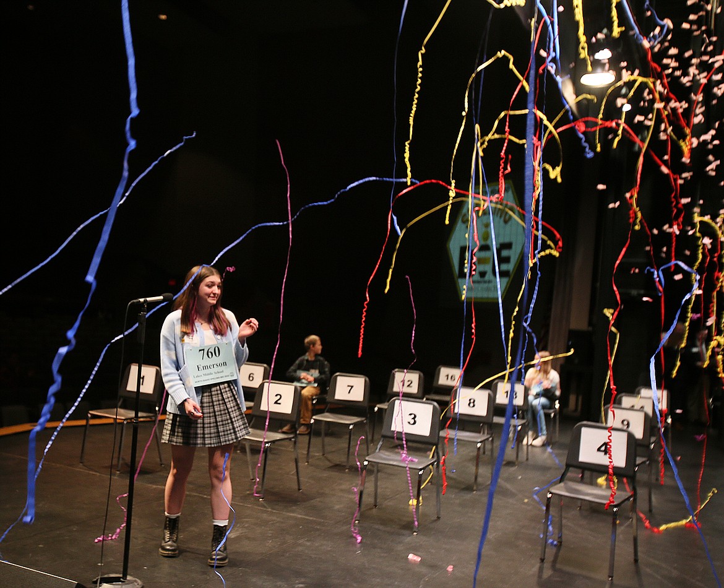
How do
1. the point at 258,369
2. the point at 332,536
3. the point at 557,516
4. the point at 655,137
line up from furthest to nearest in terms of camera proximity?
the point at 655,137 > the point at 258,369 > the point at 557,516 > the point at 332,536

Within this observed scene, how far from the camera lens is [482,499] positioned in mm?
4684

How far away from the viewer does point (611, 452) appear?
3.79 m

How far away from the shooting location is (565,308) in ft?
29.9

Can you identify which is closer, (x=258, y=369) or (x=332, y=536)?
(x=332, y=536)

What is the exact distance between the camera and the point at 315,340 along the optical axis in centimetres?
682

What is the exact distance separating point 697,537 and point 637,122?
20.1ft

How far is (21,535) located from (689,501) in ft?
15.2

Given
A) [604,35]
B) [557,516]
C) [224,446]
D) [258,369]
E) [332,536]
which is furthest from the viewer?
[258,369]

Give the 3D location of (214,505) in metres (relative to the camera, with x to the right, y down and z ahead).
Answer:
(-0.69, 0.99, 3.06)

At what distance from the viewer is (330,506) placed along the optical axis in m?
4.29

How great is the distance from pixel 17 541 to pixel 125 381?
2.29 meters

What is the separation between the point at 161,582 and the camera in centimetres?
291

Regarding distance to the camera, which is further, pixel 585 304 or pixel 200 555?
pixel 585 304

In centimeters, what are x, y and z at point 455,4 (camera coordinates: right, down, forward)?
(120, -371, 838)

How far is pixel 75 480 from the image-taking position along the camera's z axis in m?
4.59

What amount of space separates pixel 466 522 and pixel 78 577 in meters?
2.26

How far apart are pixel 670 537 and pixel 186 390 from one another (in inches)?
123

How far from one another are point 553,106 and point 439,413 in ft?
19.4

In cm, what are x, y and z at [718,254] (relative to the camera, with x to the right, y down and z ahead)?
(449, -49, 823)

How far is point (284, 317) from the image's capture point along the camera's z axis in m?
9.02

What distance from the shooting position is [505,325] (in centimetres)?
909

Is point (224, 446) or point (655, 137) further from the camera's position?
point (655, 137)
